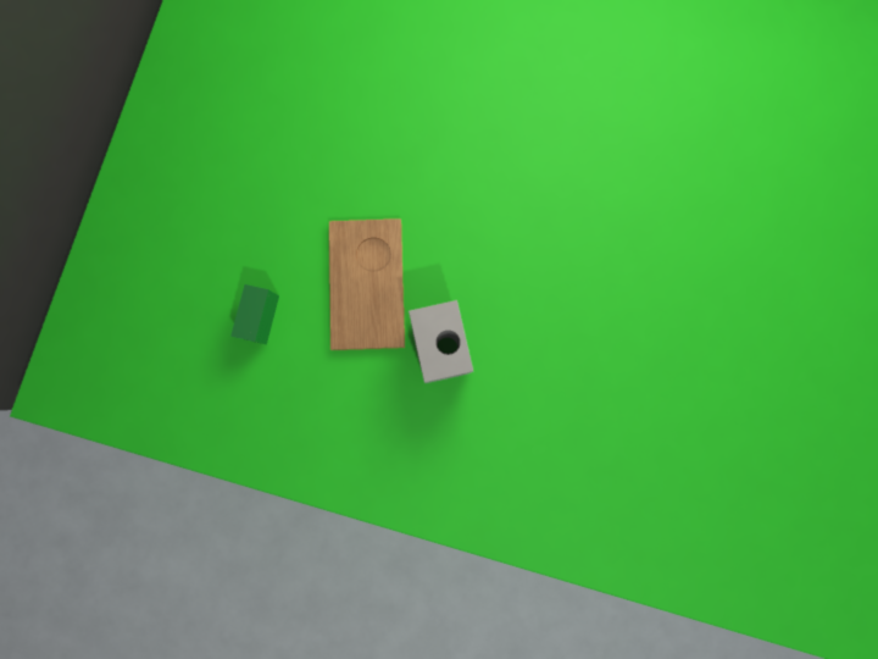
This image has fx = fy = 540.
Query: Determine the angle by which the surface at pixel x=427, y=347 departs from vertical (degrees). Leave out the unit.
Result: 90
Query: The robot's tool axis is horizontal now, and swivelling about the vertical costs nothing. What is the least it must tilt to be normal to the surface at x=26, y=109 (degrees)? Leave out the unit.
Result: 0
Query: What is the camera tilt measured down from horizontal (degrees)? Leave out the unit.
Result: 84
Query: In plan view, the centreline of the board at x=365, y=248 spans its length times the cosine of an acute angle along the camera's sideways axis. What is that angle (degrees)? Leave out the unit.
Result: 88
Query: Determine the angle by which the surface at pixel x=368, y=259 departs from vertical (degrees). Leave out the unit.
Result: 90
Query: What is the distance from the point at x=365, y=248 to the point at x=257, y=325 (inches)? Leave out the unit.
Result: 6
